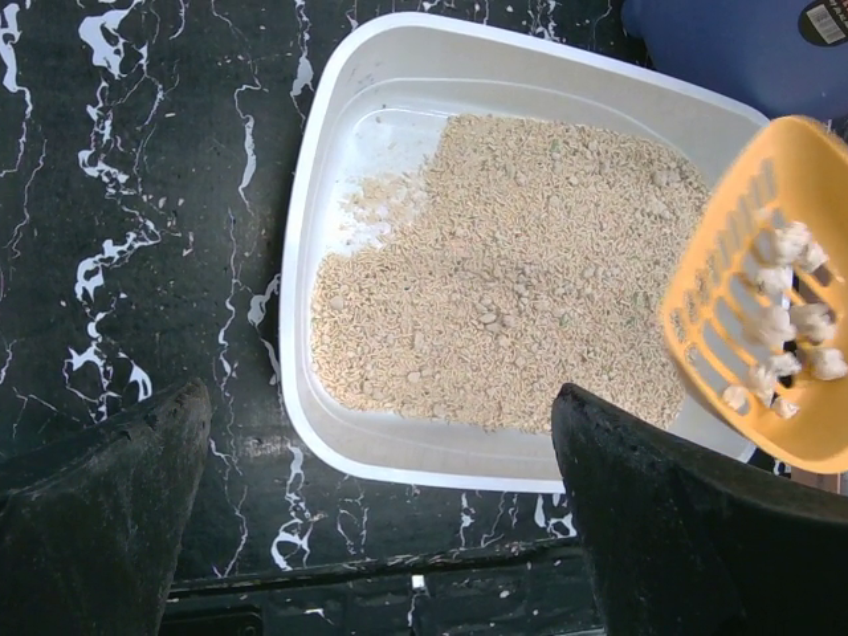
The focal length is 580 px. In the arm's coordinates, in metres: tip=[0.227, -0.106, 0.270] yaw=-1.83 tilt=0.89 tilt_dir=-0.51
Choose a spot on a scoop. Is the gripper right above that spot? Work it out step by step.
Scoop: pixel (798, 178)
Where the gripper would land: (294, 347)
Error right in the picture ≈ 0.167 m
Error up in the picture ≈ 0.070 m
Picture right, in the arm's axes = (cos(yaw), sin(yaw)) = (cos(-1.83), sin(-1.83)) = (-0.256, -0.967)
Picture up, in the arm's axes = (-sin(yaw), cos(yaw)) = (0.967, -0.256)
Move = error right × picture right + error up × picture up = 0.167 × (-0.256, -0.967) + 0.070 × (0.967, -0.256) = (0.025, -0.179) m
New position = tip + move = (0.227, -0.106) + (0.025, -0.179) = (0.252, -0.285) m
Length of the move = √(0.025² + (-0.179)²) = 0.181 m
Lined up (within 0.02 m)? 0.181 ≥ 0.02, so no
